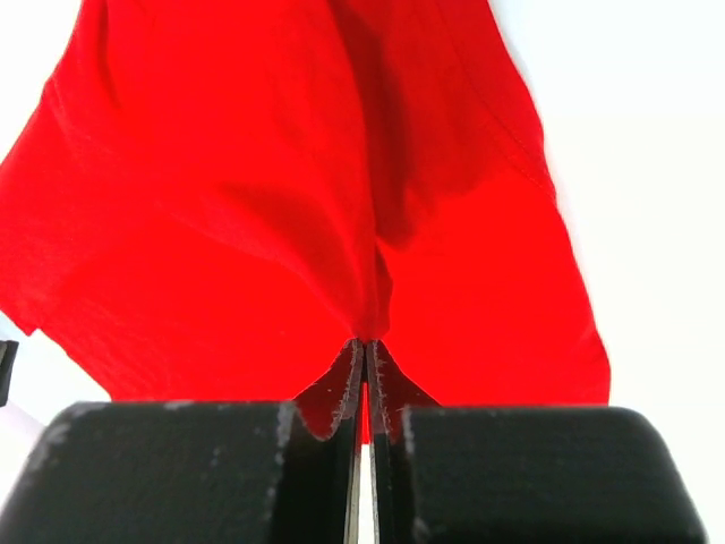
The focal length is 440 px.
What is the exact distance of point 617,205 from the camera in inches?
8.53

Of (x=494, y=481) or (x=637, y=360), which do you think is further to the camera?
(x=637, y=360)

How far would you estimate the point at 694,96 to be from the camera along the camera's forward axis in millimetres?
183

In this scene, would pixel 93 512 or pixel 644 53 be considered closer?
pixel 93 512

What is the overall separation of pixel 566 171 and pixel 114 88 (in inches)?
8.93

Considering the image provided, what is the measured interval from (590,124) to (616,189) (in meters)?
0.036

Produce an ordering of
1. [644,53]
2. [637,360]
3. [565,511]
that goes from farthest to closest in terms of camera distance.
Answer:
1. [637,360]
2. [644,53]
3. [565,511]

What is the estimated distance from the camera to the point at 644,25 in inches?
6.94

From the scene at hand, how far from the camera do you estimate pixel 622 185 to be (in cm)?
21.2

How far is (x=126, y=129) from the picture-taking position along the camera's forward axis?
0.744ft

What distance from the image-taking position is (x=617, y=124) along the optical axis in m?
0.198

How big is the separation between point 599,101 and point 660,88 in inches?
0.92

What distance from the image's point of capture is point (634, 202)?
0.214 metres

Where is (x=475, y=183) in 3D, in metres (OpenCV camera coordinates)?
(0.048, -0.036, 0.196)

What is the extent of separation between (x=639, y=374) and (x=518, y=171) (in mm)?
166

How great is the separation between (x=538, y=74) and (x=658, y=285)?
0.425ft

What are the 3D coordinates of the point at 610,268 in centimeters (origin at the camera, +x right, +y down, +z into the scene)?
(13.0, 0.3, 23.4)

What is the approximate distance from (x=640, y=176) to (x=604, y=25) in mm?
70

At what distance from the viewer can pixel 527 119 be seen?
0.193m

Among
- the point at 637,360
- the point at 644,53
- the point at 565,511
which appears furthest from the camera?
the point at 637,360

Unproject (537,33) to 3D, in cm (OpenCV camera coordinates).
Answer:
(7.2, -9.7, 18.7)

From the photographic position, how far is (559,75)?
193 millimetres

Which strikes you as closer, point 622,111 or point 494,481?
point 494,481
